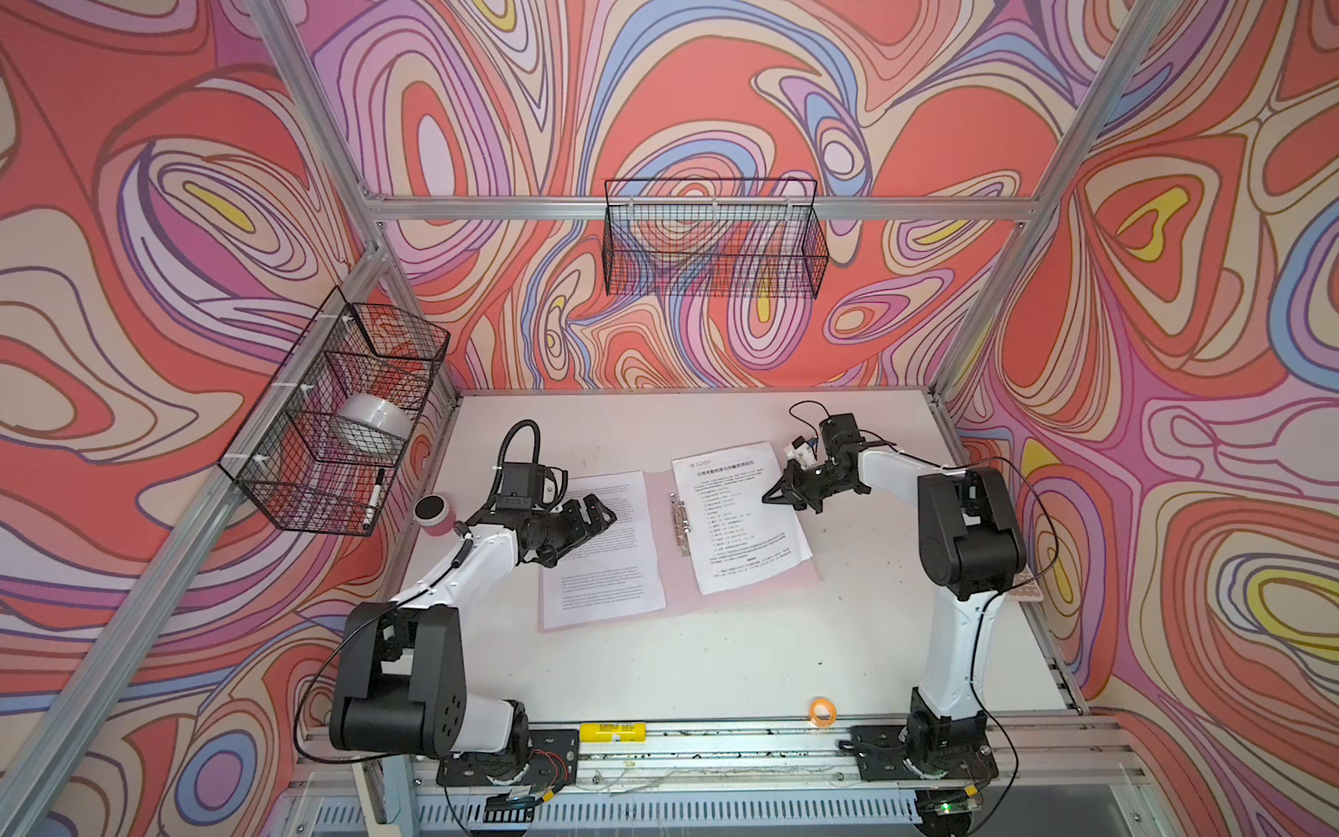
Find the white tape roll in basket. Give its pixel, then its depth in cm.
(376, 424), 73.7 cm
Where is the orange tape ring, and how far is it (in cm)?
(819, 703), 79.1 cm
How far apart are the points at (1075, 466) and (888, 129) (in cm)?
64.1
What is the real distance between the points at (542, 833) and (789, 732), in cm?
37.6
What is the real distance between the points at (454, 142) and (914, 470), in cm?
88.8
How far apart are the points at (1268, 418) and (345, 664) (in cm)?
98.6
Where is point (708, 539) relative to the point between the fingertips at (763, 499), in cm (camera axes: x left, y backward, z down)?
11.1, 2.8, 7.4
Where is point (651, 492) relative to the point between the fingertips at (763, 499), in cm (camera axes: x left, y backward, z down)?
22.3, -3.2, -1.1
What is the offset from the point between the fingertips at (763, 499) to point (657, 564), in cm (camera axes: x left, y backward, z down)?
20.6, 6.7, 11.3
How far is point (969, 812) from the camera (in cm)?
70.9
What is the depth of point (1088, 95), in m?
0.804
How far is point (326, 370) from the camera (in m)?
0.781
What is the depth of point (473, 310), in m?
1.104
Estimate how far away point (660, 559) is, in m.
0.943
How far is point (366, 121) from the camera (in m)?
0.823
